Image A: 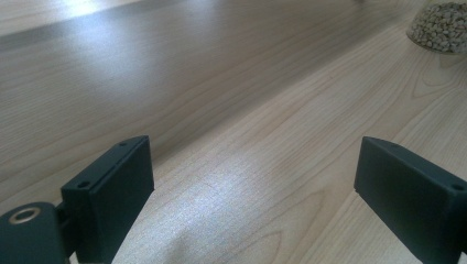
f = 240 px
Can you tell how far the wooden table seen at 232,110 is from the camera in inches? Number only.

7.4

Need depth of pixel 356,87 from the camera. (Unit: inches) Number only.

8.5

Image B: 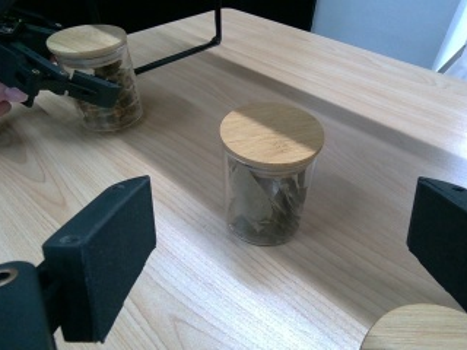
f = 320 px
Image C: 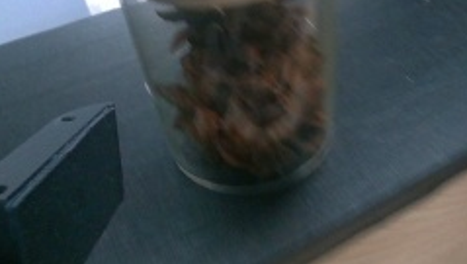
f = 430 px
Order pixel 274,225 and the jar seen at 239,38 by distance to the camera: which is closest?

jar seen at 239,38

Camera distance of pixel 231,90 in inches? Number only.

4.8

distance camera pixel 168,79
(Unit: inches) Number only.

5.0

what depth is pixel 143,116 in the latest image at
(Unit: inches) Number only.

7.3

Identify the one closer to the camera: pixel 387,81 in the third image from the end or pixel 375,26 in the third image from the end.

pixel 387,81 in the third image from the end

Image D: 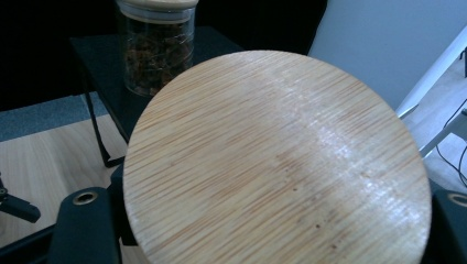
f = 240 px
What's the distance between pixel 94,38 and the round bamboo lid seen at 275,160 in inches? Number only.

12.2

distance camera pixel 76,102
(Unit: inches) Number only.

54.4

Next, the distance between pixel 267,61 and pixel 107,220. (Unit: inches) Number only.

2.9

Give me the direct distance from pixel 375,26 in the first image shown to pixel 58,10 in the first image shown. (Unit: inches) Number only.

14.7

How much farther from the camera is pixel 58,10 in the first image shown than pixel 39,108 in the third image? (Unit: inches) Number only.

2.6

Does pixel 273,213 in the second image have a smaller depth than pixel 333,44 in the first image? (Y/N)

Y.

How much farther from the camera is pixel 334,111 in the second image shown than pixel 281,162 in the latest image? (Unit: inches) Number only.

12.1

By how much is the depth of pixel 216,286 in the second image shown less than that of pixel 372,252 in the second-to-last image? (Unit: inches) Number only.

5.4

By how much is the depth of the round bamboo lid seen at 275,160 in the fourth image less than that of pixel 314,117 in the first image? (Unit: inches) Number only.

4.8

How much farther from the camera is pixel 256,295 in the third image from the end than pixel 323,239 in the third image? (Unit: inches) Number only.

3.1

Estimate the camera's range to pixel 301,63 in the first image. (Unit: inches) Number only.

9.2

